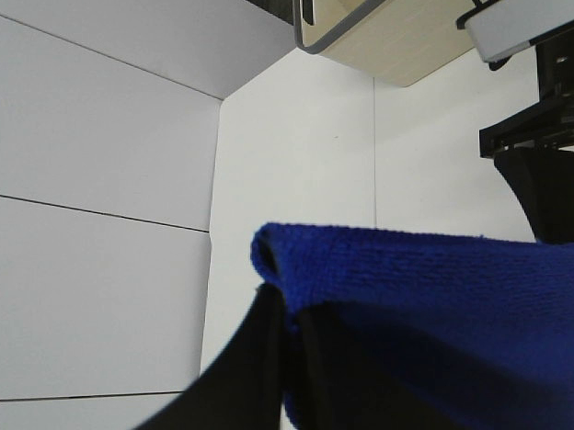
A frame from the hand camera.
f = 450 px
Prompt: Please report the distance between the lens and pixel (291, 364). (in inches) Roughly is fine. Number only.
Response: 4

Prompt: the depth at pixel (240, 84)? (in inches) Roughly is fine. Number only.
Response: 51

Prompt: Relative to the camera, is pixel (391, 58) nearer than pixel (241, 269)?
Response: Yes

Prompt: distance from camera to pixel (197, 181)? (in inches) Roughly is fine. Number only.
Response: 47

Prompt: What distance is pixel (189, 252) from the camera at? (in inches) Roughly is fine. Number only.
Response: 45

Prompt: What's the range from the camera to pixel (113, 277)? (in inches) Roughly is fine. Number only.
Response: 40

